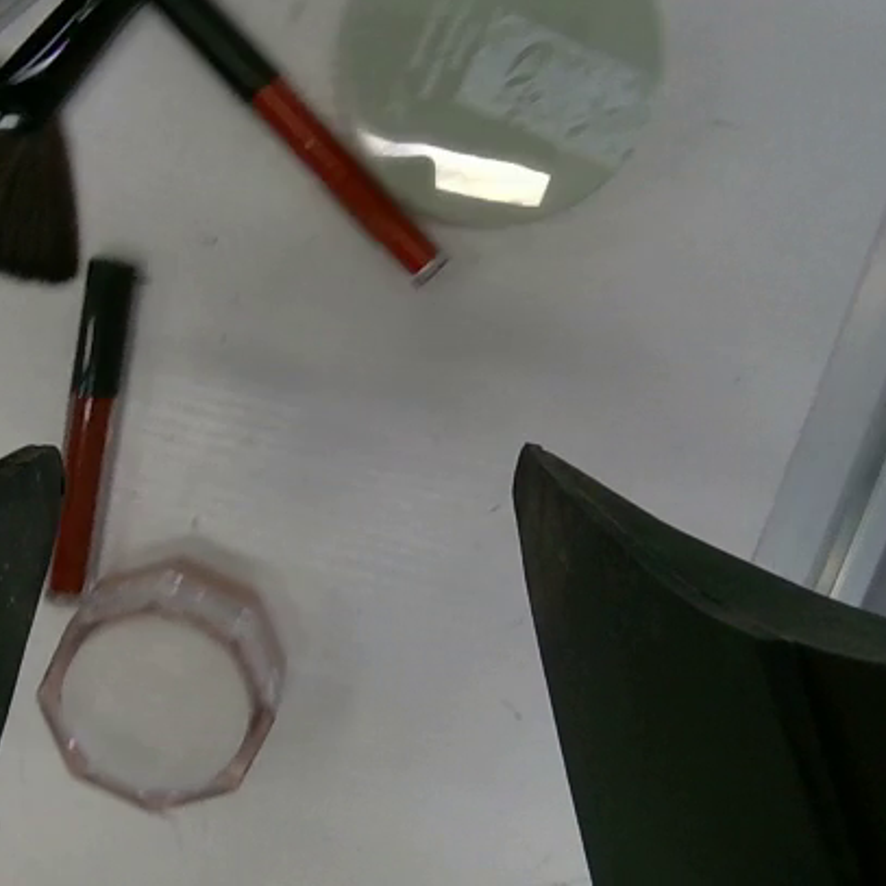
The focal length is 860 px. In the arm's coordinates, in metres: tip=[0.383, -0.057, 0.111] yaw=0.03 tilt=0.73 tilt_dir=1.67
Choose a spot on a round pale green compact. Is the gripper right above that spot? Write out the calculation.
Round pale green compact: at (499, 57)
Where the gripper would land: (319, 381)
Gap right in the image ≈ 0.044 m
Gap up in the image ≈ 0.084 m
Image right, in the arm's axes = (cos(yaw), sin(yaw)) = (cos(0.03), sin(0.03)) = (1.000, 0.030)
Image up, in the arm's axes = (-sin(yaw), cos(yaw)) = (-0.030, 1.000)
Move = gap right × image right + gap up × image up = 0.044 × (1.000, 0.030) + 0.084 × (-0.030, 1.000) = (0.041, 0.085) m
New position = tip + move = (0.383, -0.057) + (0.041, 0.085) = (0.424, 0.028) m
Length of the move = √(0.041² + 0.085²) = 0.094 m
Lined up (within 0.02 m)? 0.094 ≥ 0.02, so no
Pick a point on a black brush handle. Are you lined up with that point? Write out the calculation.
Black brush handle: at (44, 70)
Where the gripper would land: (319, 381)
Gap right in the image ≈ -0.073 m
Gap up in the image ≈ 0.083 m
Image right, in the arm's axes = (cos(yaw), sin(yaw)) = (cos(0.03), sin(0.03)) = (1.000, 0.030)
Image up, in the arm's axes = (-sin(yaw), cos(yaw)) = (-0.030, 1.000)
Move = gap right × image right + gap up × image up = -0.073 × (1.000, 0.030) + 0.083 × (-0.030, 1.000) = (-0.075, 0.081) m
New position = tip + move = (0.383, -0.057) + (-0.075, 0.081) = (0.308, 0.024) m
Length of the move = √((-0.075)² + 0.081²) = 0.110 m
Lined up (within 0.02 m)? 0.110 ≥ 0.02, so no
